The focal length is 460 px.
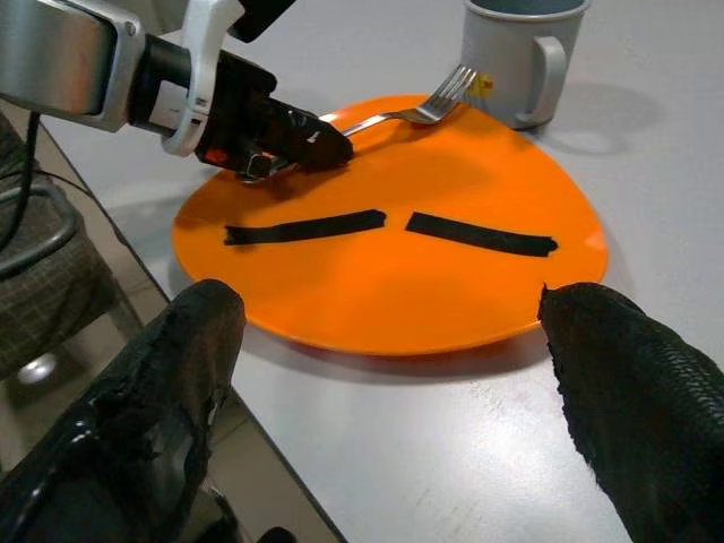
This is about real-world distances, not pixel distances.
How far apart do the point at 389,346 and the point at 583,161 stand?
20.5 cm

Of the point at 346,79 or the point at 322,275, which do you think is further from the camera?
the point at 346,79

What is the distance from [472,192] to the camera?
0.28 meters

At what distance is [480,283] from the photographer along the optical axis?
0.23m

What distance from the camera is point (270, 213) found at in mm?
279

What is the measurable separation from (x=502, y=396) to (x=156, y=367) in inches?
6.50

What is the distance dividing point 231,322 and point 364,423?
121 mm

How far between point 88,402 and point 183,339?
0.052ft

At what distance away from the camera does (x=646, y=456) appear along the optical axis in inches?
2.62

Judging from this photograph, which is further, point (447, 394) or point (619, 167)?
point (619, 167)

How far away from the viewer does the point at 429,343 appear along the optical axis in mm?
204

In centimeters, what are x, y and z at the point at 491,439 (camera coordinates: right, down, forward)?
(5.2, 7.0, 18.8)

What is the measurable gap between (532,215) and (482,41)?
0.13 meters

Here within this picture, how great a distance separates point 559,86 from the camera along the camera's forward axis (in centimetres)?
31.3

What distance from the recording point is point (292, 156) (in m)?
0.29

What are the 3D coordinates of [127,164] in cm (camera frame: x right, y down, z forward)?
(-18.0, -7.9, 34.7)

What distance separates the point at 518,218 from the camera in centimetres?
26.3

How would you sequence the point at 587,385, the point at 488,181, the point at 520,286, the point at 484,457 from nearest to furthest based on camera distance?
the point at 587,385 → the point at 484,457 → the point at 520,286 → the point at 488,181

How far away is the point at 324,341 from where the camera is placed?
0.690ft

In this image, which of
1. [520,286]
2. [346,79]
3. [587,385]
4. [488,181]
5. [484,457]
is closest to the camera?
[587,385]

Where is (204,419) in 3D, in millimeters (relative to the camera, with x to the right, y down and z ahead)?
(-27, 25, 77)

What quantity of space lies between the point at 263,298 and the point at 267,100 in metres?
0.11
